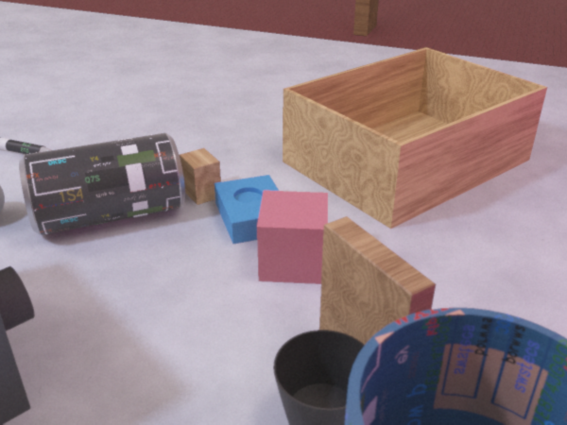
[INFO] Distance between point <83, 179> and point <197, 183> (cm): 10 centimetres
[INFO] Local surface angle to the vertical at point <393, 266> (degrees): 90 degrees
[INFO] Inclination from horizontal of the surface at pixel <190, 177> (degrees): 90 degrees
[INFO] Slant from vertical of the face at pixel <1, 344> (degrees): 0 degrees
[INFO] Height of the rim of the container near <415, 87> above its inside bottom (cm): 7 centimetres
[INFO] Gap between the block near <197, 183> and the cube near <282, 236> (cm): 8 centimetres
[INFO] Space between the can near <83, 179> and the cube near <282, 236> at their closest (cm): 7 centimetres
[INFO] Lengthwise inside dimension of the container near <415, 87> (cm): 19 centimetres
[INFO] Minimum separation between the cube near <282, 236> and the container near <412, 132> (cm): 6 centimetres
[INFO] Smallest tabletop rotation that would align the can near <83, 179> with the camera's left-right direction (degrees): 21 degrees
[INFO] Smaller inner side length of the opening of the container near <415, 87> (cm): 14 centimetres
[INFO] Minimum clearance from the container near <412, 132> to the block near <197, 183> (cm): 8 centimetres
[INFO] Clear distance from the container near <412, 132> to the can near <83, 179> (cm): 11 centimetres
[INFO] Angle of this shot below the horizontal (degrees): 33 degrees
